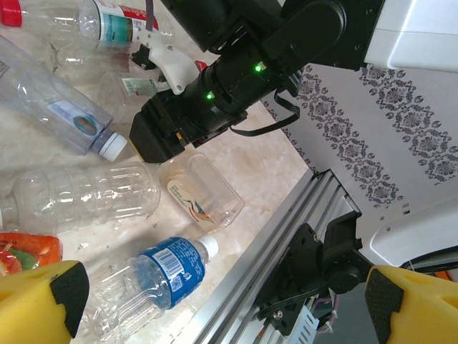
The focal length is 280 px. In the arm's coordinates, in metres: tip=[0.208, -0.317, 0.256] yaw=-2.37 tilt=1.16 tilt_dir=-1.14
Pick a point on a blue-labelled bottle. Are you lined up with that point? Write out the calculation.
Blue-labelled bottle: pixel (155, 275)
Where the gripper would land if lowered straight down: (63, 328)
Gap right in the image ~ 0.058 m
Gap up in the image ~ 0.045 m
Image right, in the arm's axes = (cos(yaw), sin(yaw)) = (cos(-2.37), sin(-2.37)) = (-0.717, -0.697)
Image up, in the arm's axes = (-sin(yaw), cos(yaw)) = (0.697, -0.717)
Move = gap right * image right + gap up * image up = 0.058 * (-0.717, -0.697) + 0.045 * (0.697, -0.717) = (-0.010, -0.073) m
Goal = tip + move = (0.208, -0.317) + (-0.010, -0.073) = (0.198, -0.390) m
Distance to move = sqrt((-0.010)**2 + (-0.073)**2) = 0.074 m
Lined up (within 0.02 m)? 0.074 >= 0.02, so no
